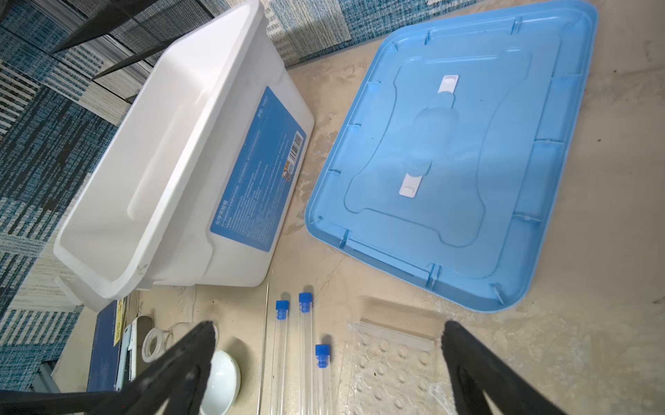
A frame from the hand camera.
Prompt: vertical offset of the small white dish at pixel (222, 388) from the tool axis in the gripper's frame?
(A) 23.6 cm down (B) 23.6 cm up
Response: (A)

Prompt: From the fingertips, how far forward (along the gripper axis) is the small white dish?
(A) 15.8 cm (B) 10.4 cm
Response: (B)

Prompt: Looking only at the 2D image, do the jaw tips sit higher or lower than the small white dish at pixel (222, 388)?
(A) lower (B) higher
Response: (B)

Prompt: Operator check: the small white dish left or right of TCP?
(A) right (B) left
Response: (B)

